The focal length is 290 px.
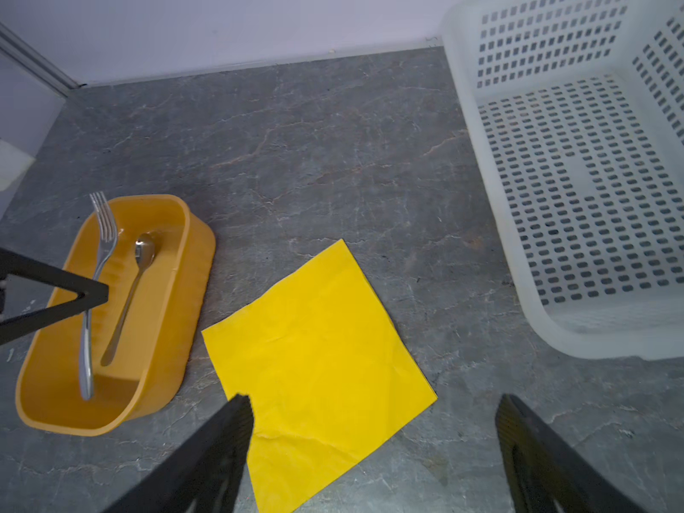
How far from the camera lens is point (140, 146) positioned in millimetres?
537

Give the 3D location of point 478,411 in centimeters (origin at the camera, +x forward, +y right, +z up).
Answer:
(26.7, 13.2, -13.8)

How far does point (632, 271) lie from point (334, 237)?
31.9 cm

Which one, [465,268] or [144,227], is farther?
[144,227]

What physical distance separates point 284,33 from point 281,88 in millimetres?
88

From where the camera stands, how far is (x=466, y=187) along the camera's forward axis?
0.338 metres

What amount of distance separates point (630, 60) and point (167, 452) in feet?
2.252

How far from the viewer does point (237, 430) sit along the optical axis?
0.093m

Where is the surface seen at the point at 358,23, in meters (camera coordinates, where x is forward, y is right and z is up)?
(0.445, 0.027, 0.346)

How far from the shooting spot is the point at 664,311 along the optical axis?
0.241m

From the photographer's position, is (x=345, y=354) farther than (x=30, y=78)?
No

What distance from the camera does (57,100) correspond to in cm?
65.4

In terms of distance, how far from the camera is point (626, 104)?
11.99 inches

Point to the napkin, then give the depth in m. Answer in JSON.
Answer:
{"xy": [318, 356], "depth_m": 0.327}

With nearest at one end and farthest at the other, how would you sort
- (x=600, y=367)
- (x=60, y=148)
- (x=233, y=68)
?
(x=600, y=367), (x=233, y=68), (x=60, y=148)

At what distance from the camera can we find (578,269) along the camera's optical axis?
270 millimetres

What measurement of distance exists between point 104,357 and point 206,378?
0.506 ft

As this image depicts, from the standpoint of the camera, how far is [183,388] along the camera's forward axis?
0.367 meters
